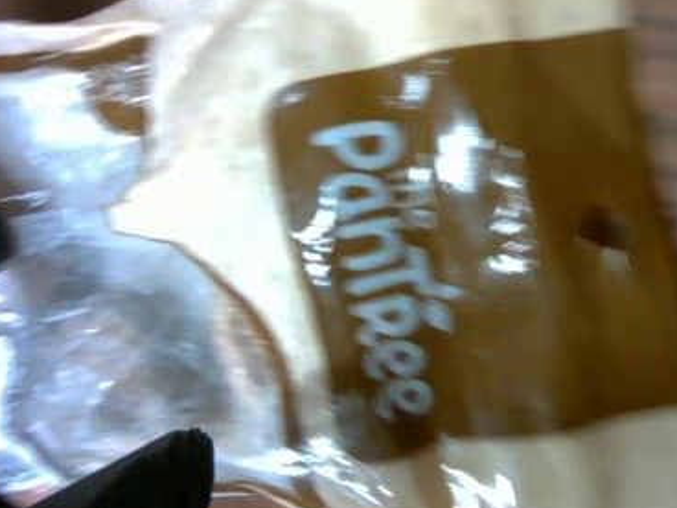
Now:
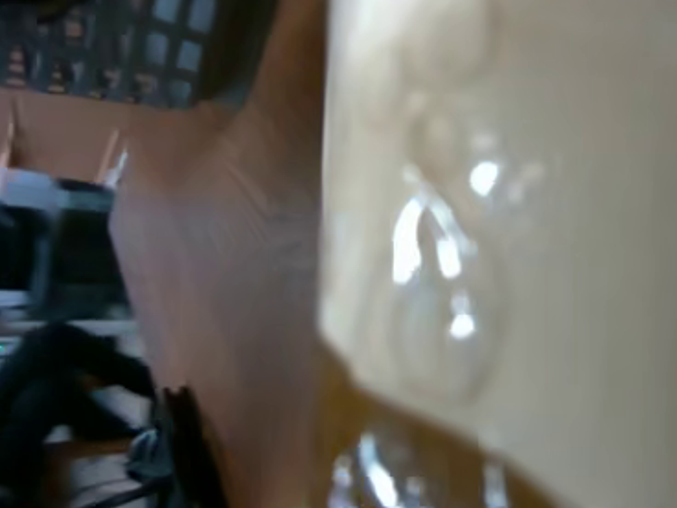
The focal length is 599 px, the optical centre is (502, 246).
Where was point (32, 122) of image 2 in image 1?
out of view
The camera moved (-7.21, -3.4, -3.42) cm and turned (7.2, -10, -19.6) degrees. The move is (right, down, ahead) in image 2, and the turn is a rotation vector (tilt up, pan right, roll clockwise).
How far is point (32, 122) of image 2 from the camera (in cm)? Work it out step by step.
In image 1: out of view, so can't triangulate
Depth by eye ≈ 73.7 cm
